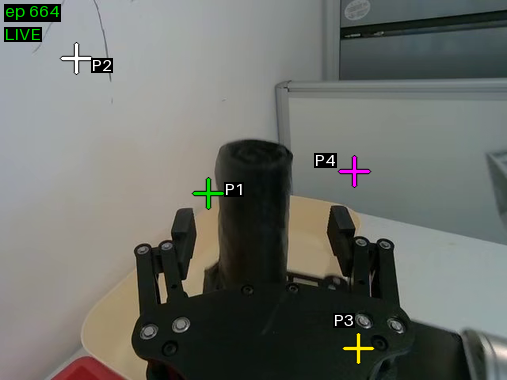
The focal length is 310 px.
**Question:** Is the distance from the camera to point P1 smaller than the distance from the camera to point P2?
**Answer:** No.

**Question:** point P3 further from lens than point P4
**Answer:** No.

